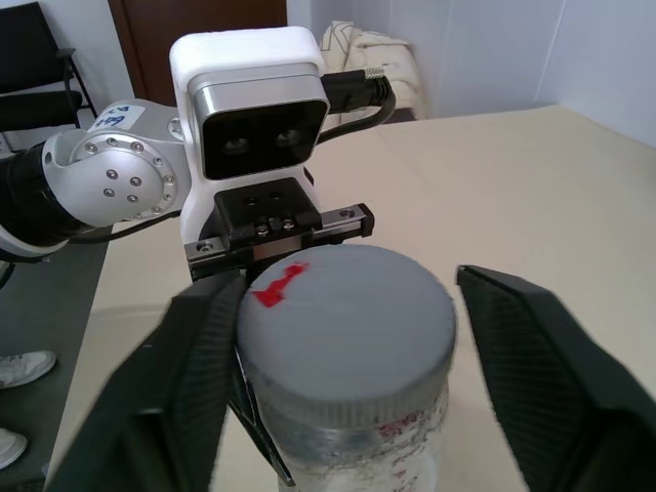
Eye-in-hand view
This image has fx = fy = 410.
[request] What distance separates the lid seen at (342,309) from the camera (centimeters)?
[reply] 8.8 centimeters
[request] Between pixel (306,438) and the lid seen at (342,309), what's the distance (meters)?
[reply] 0.027 meters
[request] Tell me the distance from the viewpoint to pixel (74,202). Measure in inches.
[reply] 8.7 inches
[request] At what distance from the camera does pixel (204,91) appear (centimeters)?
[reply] 11.5 centimeters
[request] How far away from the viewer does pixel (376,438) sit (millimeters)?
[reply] 79 millimeters
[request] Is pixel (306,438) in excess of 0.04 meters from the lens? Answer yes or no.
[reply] Yes
